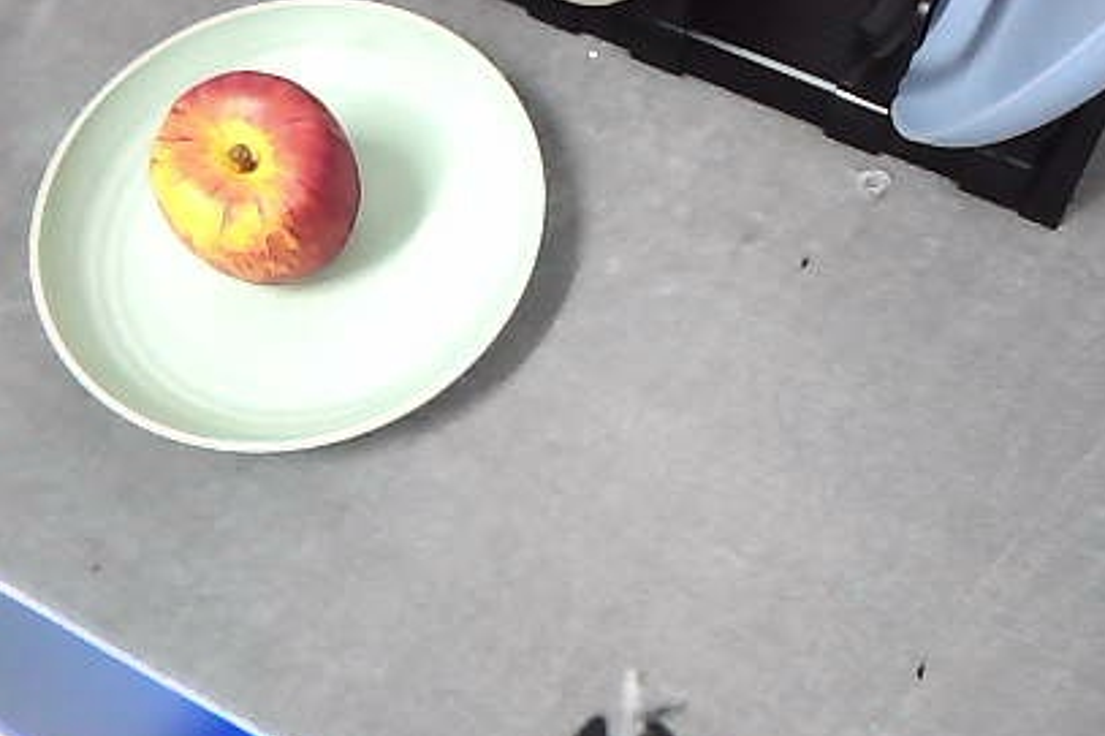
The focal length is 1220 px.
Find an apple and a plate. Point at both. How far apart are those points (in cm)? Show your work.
Apple: pixel (253, 175), depth ≈ 43.1 cm
Plate: pixel (416, 245), depth ≈ 48.7 cm
Gap across the image ≈ 4.9 cm
Depth gap = 48.7 − 43.1 = 5.6 cm
Total distance = √(gap across the image² + depth gap²) = √(4.9² + 5.6²) = 7.4 cm
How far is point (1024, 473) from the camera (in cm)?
44.5
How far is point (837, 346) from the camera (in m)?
0.466
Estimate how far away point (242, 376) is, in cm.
47.1
